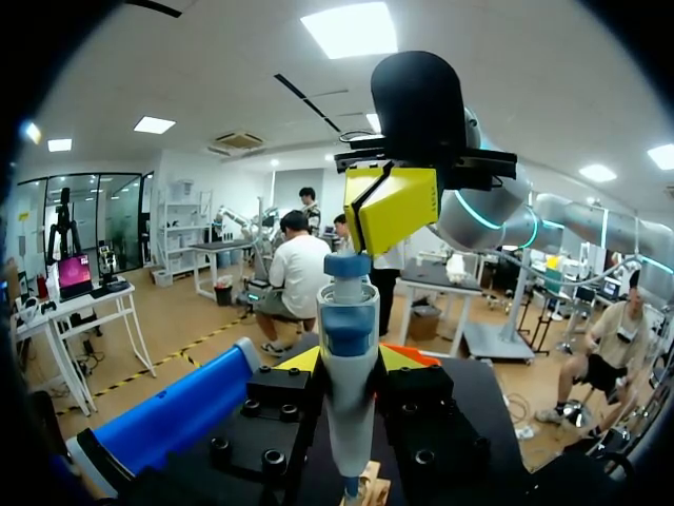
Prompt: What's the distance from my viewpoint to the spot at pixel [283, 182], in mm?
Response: 5969

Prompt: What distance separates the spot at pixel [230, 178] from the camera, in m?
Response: 4.804

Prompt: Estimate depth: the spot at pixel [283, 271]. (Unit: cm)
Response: 147.1

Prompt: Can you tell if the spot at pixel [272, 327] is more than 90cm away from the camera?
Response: yes

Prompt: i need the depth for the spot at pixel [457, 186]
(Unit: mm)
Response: 141

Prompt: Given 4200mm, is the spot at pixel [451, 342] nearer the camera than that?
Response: yes

